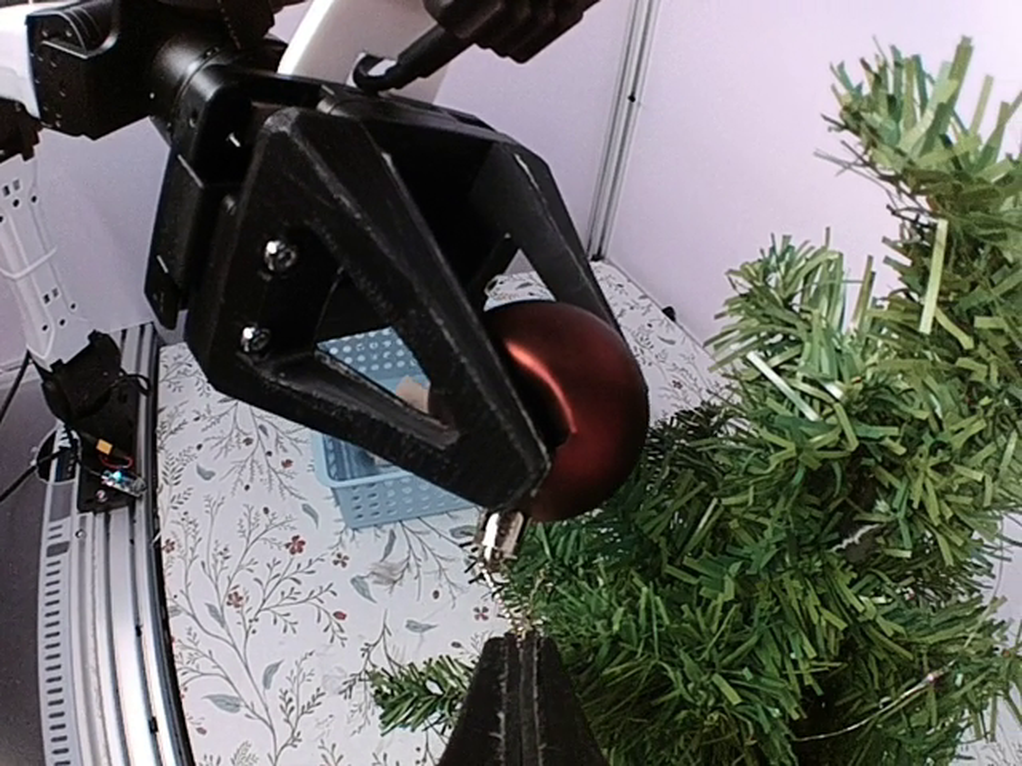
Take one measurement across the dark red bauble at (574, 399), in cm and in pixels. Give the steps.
Physical span ≈ 4.1 cm
Edge pixels: (556, 303), (596, 507)
Span in the image = √((596 - 556)² + (507 - 303)²) = 208 px
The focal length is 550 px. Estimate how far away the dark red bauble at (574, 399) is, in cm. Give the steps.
Depth = focal length × physical span / span in the image = 550 × 4.1 / 208 = 10.8 cm
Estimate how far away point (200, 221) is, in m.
0.094
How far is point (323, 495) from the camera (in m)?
0.499
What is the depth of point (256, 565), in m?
0.431
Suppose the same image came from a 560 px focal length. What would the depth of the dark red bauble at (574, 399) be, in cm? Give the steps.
Depth = focal length × physical span / span in the image = 560 × 4.1 / 208 = 11.0 cm
